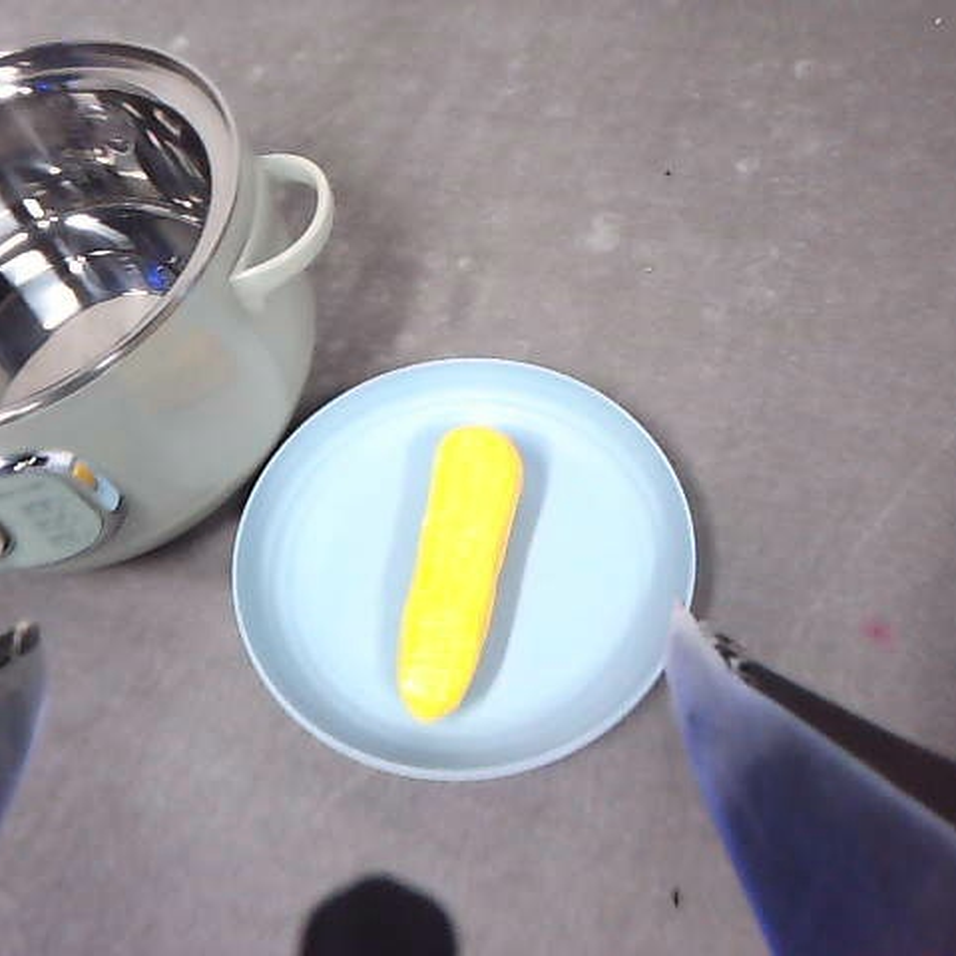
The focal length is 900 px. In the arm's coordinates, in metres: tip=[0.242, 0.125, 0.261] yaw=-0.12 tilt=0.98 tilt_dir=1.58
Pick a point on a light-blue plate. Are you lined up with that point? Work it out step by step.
Light-blue plate: pixel (598, 566)
Where the gripper would land if it went straight down: (480, 916)
Error right in the picture ≈ 0.062 m
Error up in the picture ≈ 0.134 m
Picture right, in the arm's axes = (cos(yaw), sin(yaw)) = (cos(-0.12), sin(-0.12)) = (0.993, -0.120)
Picture up, in the arm's axes = (-sin(yaw), cos(yaw)) = (0.120, 0.993)
Move = error right × picture right + error up × picture up = 0.062 × (0.993, -0.120) + 0.134 × (0.120, 0.993) = (0.078, 0.126) m
New position = tip + move = (0.242, 0.125) + (0.078, 0.126) = (0.320, 0.251) m
Distance to move = √(0.078² + 0.126²) = 0.148 m
Lined up (within 0.02 m)? 0.148 ≥ 0.02, so no
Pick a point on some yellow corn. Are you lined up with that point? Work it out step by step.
Yellow corn: pixel (475, 486)
Where the gripper would land if it went straight down: (480, 916)
Error right in the picture ≈ 0.012 m
Error up in the picture ≈ 0.158 m
Picture right, in the arm's axes = (cos(yaw), sin(yaw)) = (cos(-0.12), sin(-0.12)) = (0.993, -0.120)
Picture up, in the arm's axes = (-sin(yaw), cos(yaw)) = (0.120, 0.993)
Move = error right × picture right + error up × picture up = 0.012 × (0.993, -0.120) + 0.158 × (0.120, 0.993) = (0.031, 0.155) m
New position = tip + move = (0.242, 0.125) + (0.031, 0.155) = (0.273, 0.280) m
Distance to move = √(0.031² + 0.155²) = 0.158 m
Lined up (within 0.02 m)? 0.158 ≥ 0.02, so no
